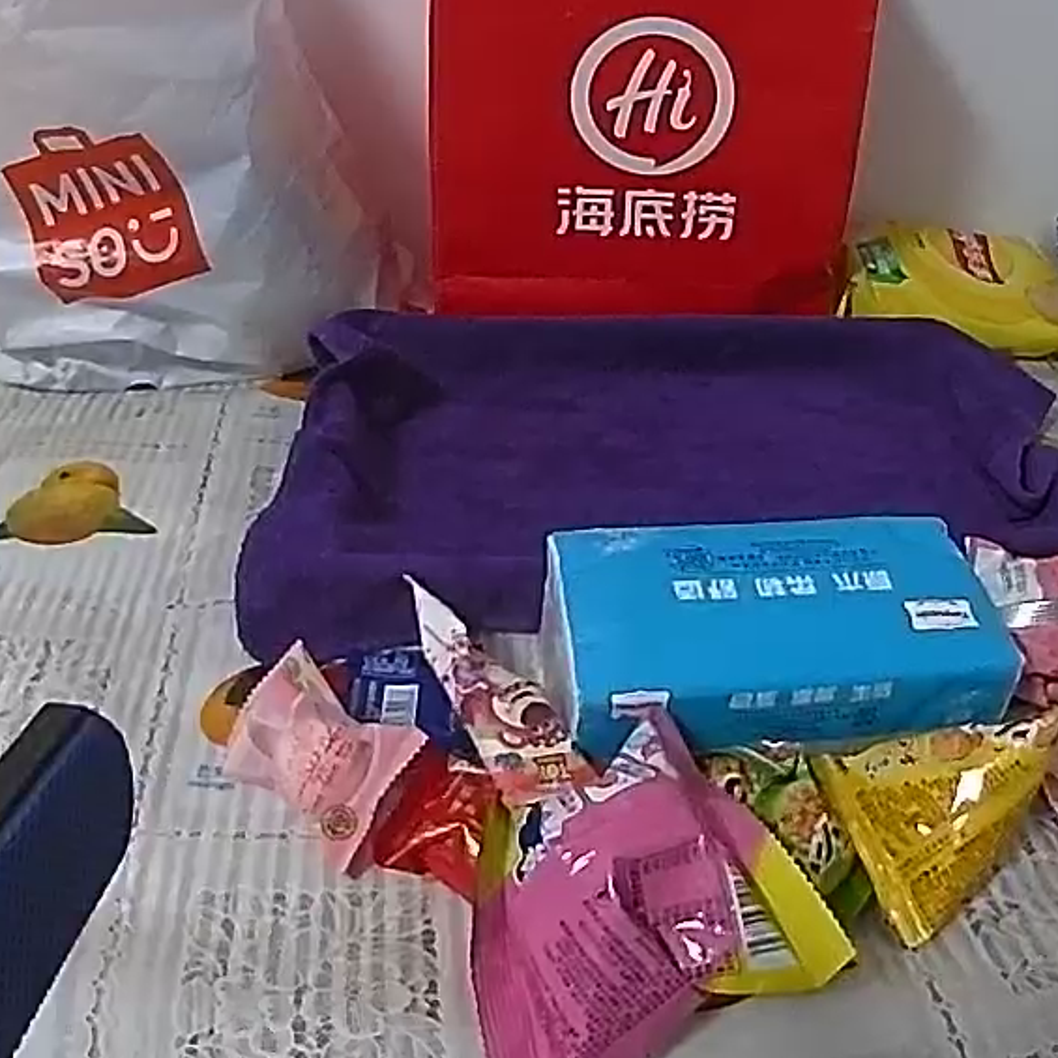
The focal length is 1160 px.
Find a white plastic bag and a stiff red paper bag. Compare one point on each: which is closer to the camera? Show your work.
White plastic bag: pixel (88, 103), depth ≈ 48.1 cm
Stiff red paper bag: pixel (650, 36), depth ≈ 56.1 cm
Compare the depths: 48.1 < 56.1
Closer: white plastic bag
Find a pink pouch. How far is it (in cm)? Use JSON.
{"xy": [296, 738], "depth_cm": 35.0}
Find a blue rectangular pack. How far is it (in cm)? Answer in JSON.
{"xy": [858, 628], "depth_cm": 37.5}
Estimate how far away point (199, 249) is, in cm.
54.3
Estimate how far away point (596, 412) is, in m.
0.588
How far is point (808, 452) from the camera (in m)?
0.568
